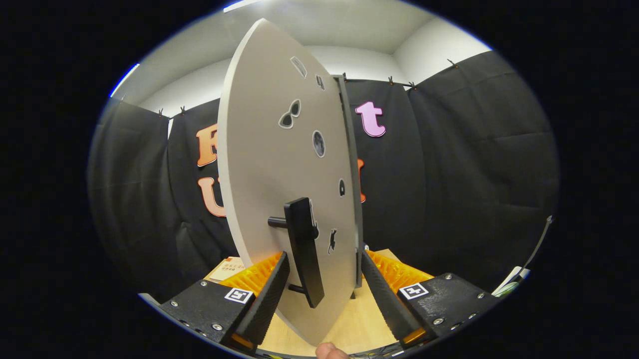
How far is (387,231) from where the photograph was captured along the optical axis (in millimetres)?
941

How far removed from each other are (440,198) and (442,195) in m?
0.03

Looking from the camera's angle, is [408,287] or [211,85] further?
[211,85]

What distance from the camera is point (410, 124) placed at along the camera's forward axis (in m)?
0.89

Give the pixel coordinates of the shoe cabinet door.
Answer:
(279,164)

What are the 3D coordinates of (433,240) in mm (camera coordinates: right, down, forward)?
(748, 429, 880)

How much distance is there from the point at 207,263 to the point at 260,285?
1270mm

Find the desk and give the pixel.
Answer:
(357, 319)

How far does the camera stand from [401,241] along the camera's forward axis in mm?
943

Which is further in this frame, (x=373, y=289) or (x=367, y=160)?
(x=367, y=160)

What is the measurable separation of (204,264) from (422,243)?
159.5cm

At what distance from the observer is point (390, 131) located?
2.953 ft

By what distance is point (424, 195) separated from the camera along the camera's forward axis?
0.92 metres

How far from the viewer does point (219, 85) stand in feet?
2.90

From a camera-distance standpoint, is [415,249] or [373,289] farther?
[415,249]

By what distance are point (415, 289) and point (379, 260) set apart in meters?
0.06

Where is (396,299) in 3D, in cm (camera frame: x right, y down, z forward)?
(4.0, 7.2, 6.1)

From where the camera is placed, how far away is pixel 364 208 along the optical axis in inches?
36.68

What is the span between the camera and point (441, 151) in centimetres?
79.7
